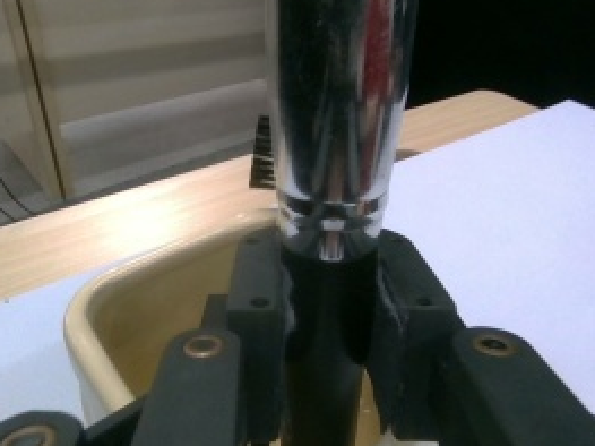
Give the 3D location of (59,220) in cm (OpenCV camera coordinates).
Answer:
(-17.2, -0.2, 34.6)

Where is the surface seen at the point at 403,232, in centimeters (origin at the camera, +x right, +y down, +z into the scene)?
(7.3, 0.6, 34.1)

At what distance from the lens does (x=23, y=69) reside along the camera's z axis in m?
1.18

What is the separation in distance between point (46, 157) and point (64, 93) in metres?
0.18

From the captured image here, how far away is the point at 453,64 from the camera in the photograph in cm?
131.5

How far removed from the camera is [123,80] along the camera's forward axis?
1.37 metres

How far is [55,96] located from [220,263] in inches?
52.16

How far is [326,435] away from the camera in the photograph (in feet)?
0.32

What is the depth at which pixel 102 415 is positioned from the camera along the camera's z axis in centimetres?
8.3

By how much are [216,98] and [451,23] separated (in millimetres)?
750

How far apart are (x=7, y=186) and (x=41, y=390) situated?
1.30 meters

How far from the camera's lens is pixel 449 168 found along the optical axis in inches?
16.57

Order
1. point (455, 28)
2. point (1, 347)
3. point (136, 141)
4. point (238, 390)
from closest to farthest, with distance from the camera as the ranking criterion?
1. point (238, 390)
2. point (1, 347)
3. point (455, 28)
4. point (136, 141)

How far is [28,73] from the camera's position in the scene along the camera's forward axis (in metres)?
1.18

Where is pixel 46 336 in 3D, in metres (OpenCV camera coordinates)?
(-0.126, 0.057, 0.237)

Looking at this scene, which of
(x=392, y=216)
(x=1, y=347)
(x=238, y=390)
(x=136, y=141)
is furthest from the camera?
(x=136, y=141)

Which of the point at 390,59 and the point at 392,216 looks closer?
the point at 390,59

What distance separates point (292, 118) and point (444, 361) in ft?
0.14

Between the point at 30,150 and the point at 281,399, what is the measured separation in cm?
141.2

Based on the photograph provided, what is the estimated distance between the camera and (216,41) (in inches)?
59.63

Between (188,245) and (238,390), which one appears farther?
(188,245)

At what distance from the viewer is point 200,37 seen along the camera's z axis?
1.47 m

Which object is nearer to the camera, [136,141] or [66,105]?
[66,105]
